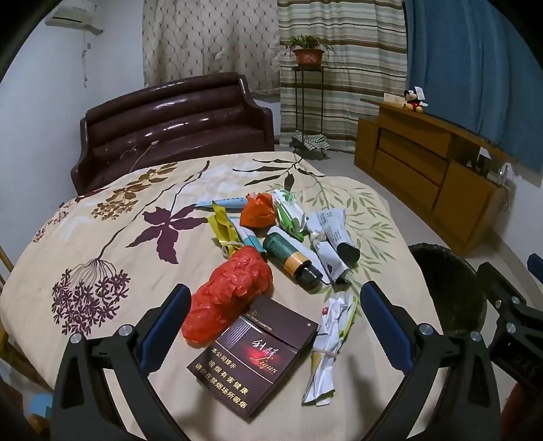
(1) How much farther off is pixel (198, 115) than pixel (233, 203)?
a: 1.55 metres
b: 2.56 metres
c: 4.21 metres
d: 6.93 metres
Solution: a: 1.55 metres
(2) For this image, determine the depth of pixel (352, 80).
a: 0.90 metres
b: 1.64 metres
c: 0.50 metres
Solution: b: 1.64 metres
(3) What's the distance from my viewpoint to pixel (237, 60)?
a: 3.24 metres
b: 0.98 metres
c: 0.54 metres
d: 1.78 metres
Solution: d: 1.78 metres
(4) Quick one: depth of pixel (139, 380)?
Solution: 0.04 metres
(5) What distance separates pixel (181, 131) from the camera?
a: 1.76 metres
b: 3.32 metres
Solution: a: 1.76 metres
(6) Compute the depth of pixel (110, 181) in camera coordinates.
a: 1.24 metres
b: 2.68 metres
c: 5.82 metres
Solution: a: 1.24 metres
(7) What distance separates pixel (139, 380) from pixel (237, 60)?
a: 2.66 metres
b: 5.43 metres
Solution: a: 2.66 metres
